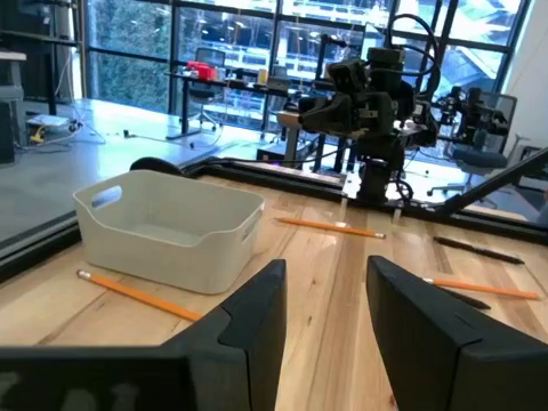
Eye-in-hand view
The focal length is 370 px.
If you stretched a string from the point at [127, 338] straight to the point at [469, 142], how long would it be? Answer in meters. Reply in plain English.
About 1.99m apart.
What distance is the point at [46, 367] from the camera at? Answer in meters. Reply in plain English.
The camera is 0.04m from the point at [46, 367].
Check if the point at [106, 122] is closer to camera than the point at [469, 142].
No.
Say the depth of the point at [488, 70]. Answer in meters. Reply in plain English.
The depth is 3.64m.
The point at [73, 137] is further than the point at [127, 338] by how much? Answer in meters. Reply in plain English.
Around 3.70m deeper.
